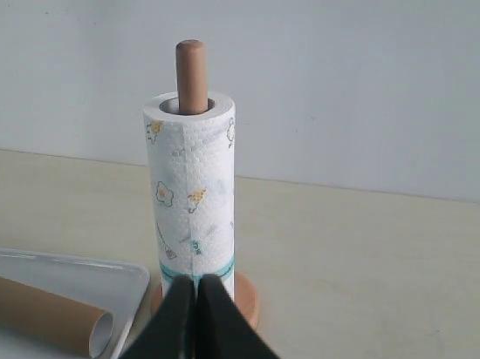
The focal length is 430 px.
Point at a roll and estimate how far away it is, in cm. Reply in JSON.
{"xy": [189, 147], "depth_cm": 36.1}
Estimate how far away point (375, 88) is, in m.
0.634
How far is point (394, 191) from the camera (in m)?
0.713
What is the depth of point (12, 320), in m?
0.480
